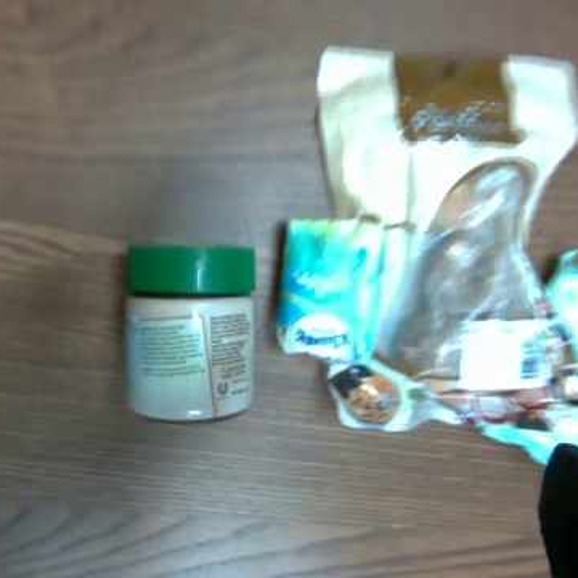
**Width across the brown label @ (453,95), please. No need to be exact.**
Close to 7 centimetres.

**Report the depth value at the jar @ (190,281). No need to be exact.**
Maybe 25 centimetres.

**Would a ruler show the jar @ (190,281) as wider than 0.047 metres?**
Yes

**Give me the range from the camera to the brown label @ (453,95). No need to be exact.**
Depth: 31 centimetres.

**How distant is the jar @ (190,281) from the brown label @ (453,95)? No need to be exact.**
Just about 20 centimetres.

